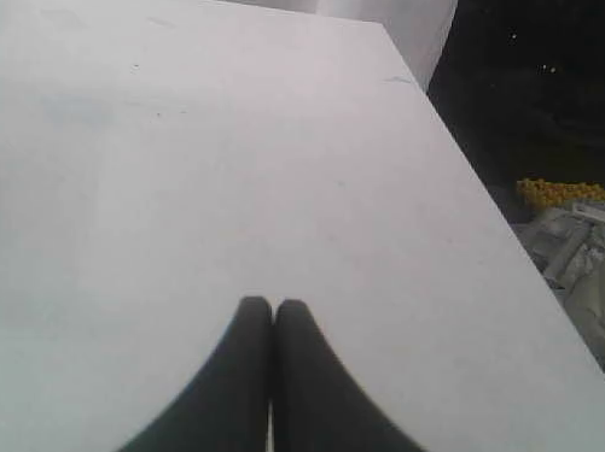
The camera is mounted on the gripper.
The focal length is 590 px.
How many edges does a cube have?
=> A cube has twelve edges.
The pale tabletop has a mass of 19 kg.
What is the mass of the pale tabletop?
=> 19 kg.
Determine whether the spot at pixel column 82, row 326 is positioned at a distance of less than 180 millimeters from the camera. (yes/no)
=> no
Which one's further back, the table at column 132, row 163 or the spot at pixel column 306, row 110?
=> The spot at pixel column 306, row 110, I'd say.
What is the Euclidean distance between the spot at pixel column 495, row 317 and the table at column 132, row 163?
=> I'd say 253 millimeters.
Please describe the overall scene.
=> A pale, largely empty flat surface fills most of the view, with a few small dark marks near its far side. The two dark fingers of a gripper extend into view from the bottom edge. Beyond the right edge of the surface is a dark area containing something yellow and some greyish items.
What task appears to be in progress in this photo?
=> No manipulation task is evident, as the gripper is not visibly holding or approaching any object.
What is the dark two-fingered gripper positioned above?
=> A plain white surface.
